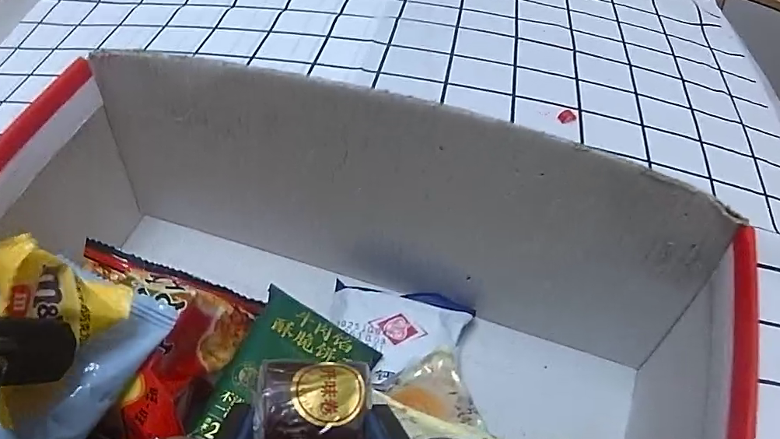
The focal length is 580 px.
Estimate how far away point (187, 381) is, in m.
0.205
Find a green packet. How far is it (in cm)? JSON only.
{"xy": [287, 330], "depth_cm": 22.4}
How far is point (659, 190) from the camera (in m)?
0.174
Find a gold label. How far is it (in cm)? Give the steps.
Position in the image: (326, 393)
Edge pixels: (291, 395), (364, 395)
Size in the image = 364 - 291 = 73 px
True size ≈ 1.8 cm
Depth = focal length × true size / size in the image = 580 × 1.8 / 73 = 14.3 cm
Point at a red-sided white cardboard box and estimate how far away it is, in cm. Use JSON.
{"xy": [606, 281], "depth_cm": 21.6}
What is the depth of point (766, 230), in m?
0.287
